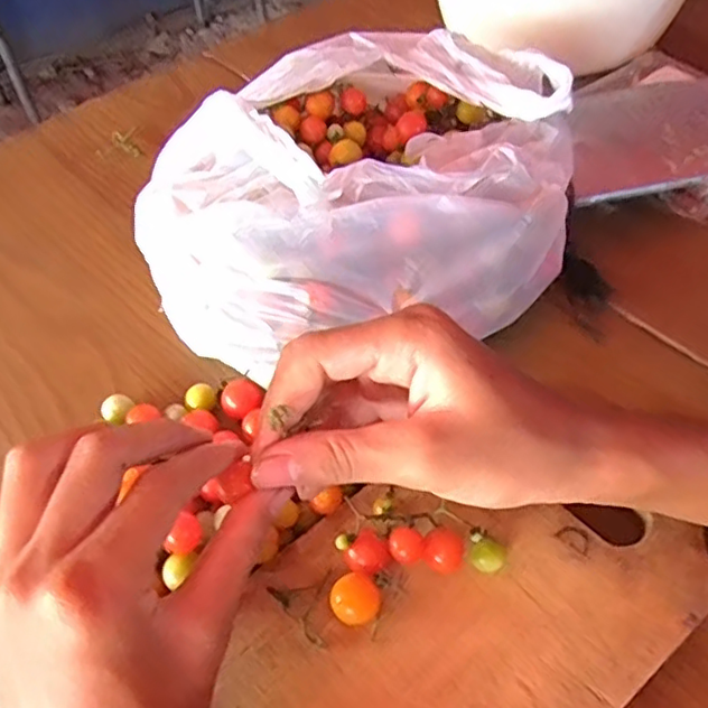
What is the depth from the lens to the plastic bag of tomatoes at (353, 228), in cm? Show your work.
Edges: (133, 208), (568, 206)
True span across the line of sight ≈ 26.1 cm
Span in the image = √((568 − 133)² + (208 − 206)²) = 435 px
Focal length ≈ 680 px
Depth = focal length × true span / span in the image = 680 × 26.1 / 435 = 40.8 cm
